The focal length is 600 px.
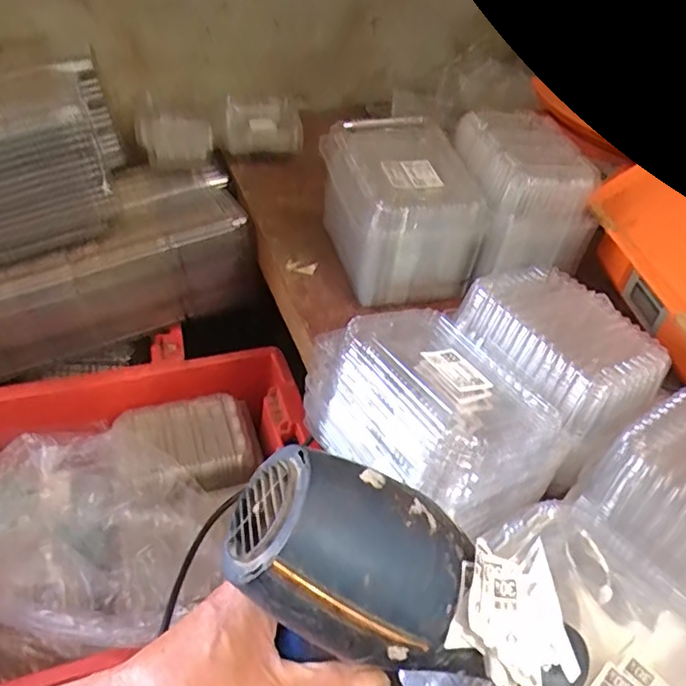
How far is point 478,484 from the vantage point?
48.5 centimetres

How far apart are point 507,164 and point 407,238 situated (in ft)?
0.549

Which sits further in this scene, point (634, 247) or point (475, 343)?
point (634, 247)

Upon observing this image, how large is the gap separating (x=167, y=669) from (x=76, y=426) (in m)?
0.853

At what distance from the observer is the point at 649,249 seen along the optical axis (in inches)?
30.47

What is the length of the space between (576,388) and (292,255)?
1.733ft

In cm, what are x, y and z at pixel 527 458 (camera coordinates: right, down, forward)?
(15.5, 9.7, 50.5)

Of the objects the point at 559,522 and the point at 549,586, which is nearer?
the point at 549,586

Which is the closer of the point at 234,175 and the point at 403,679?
the point at 403,679

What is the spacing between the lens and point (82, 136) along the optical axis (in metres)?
1.516

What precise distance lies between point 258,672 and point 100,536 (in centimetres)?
62.1

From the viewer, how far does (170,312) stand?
117.9 centimetres

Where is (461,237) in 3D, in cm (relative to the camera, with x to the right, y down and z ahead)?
(15.8, -14.0, 80.0)

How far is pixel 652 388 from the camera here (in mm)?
585

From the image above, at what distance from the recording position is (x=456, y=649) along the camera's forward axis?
0.289m

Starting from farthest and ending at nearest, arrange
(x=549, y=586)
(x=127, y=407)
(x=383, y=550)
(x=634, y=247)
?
1. (x=127, y=407)
2. (x=634, y=247)
3. (x=549, y=586)
4. (x=383, y=550)

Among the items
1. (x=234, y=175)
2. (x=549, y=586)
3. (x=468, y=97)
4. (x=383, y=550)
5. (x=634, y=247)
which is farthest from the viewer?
(x=468, y=97)

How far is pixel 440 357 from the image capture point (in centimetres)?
56.5

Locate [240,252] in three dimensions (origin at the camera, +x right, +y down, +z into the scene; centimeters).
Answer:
(-19.9, -17.6, 116.2)

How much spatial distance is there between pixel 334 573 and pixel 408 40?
55.86 inches

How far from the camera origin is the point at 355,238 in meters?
0.829

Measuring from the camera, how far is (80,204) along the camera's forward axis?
1.274m

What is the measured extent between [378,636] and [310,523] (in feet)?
0.206
